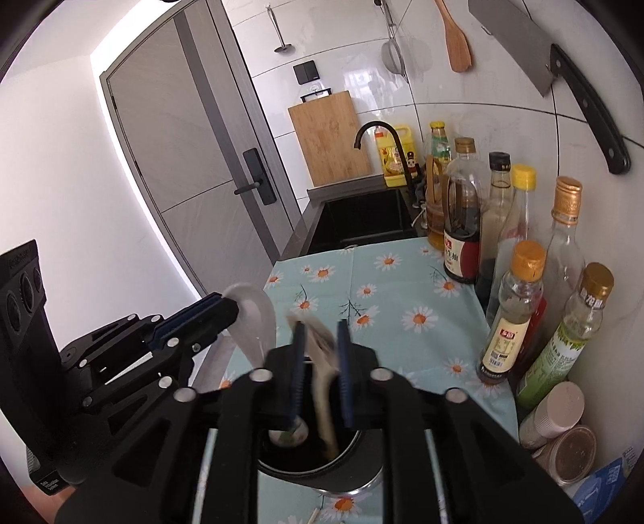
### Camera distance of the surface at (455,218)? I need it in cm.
About 37.2 cm.

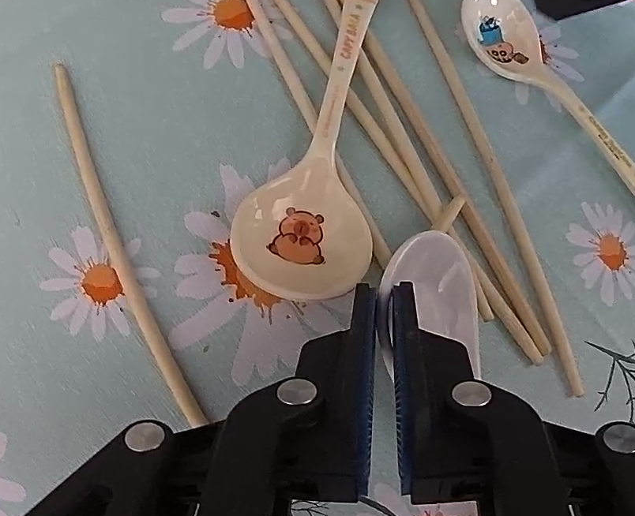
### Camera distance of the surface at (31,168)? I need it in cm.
About 15.1 cm.

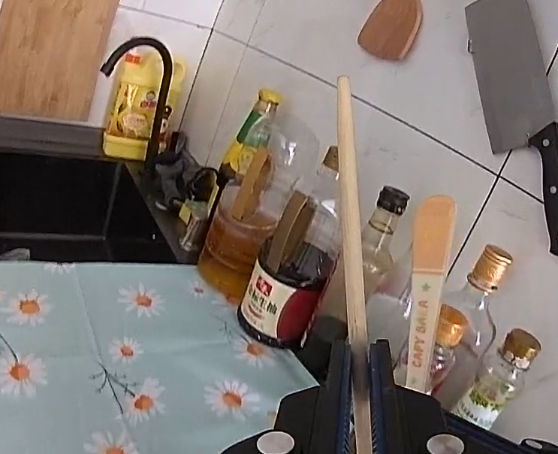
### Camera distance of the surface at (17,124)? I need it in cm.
About 87.4 cm.

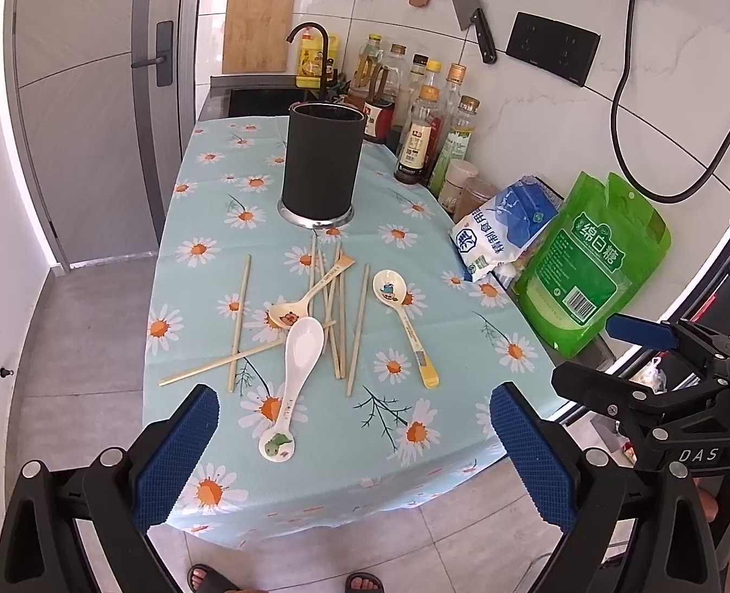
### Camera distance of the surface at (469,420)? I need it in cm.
About 31.6 cm.

